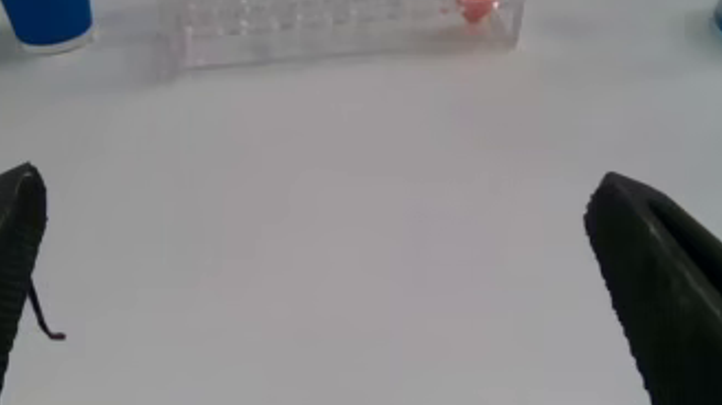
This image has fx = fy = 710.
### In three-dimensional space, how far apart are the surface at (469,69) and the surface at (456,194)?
Approximately 0.129 m.

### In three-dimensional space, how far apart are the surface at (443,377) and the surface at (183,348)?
Approximately 0.112 m.

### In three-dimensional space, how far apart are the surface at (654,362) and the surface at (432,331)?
Approximately 0.213 m.

